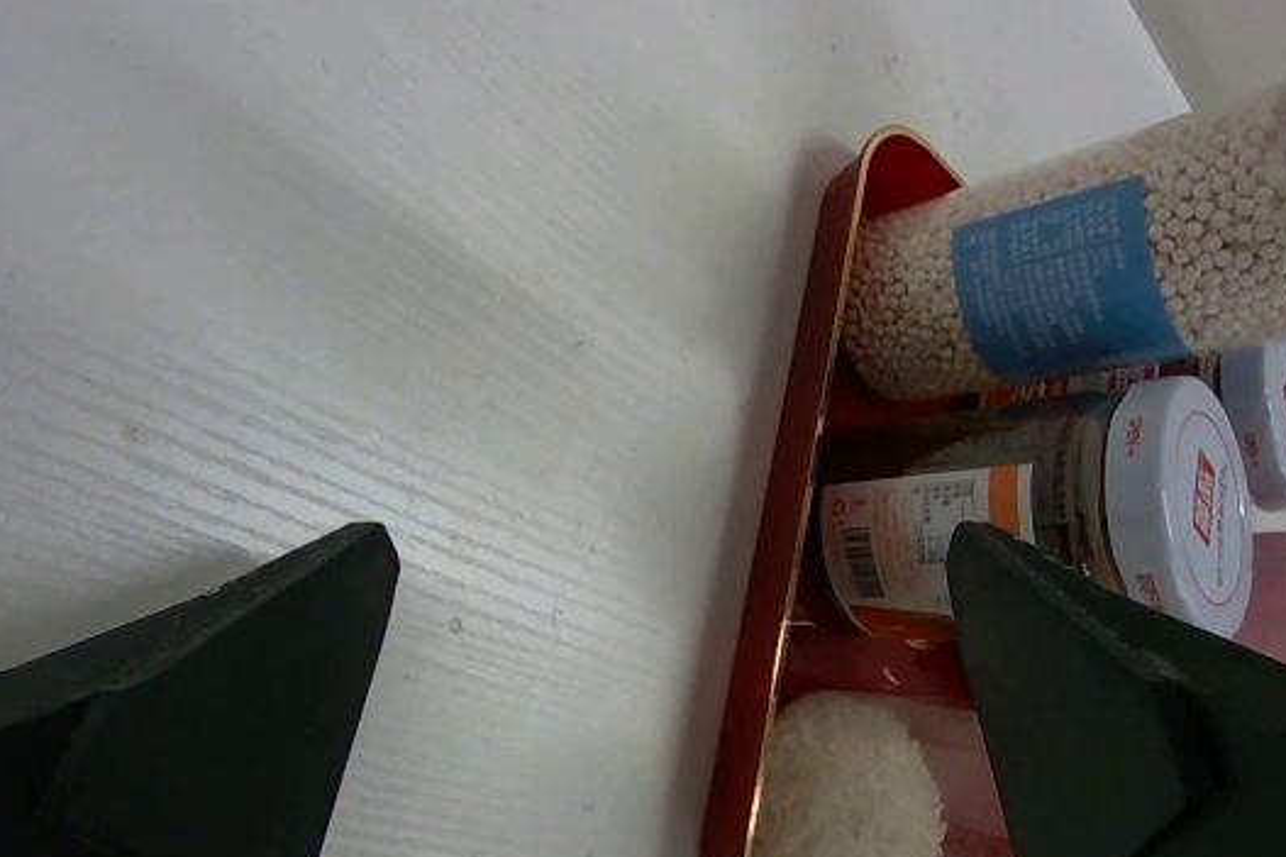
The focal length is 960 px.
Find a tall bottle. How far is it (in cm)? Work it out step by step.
Location: (1155, 255)
Opposite edges: (1137, 131), (1180, 354)
Size in pixels = √((1180 − 1137)² + (354 − 131)²) = 227 px
True size ≈ 5.5 cm
Depth = focal length × true size ÷ size in pixels = 960 × 5.5 ÷ 227 = 23.3 cm
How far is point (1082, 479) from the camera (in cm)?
20.8
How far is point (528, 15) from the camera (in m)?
0.221
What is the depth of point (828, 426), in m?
0.279
